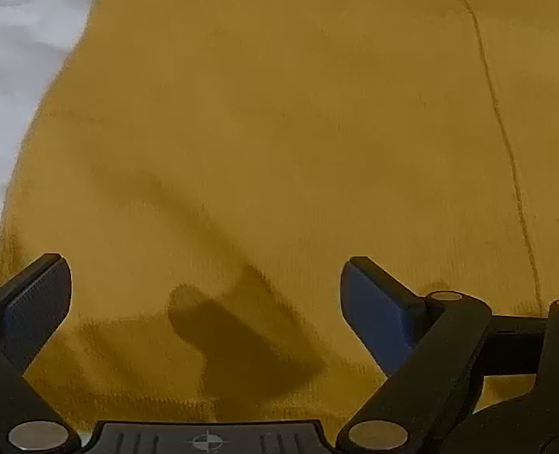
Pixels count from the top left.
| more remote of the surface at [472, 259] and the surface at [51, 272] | The surface at [472, 259]. |
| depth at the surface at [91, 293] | 18.8 cm. |
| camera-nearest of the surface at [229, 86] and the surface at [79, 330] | The surface at [79, 330]. |
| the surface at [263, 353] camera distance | 18.5 cm. |
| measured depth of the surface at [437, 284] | 19.9 cm. |
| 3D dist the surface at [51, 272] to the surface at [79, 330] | 6.4 cm. |
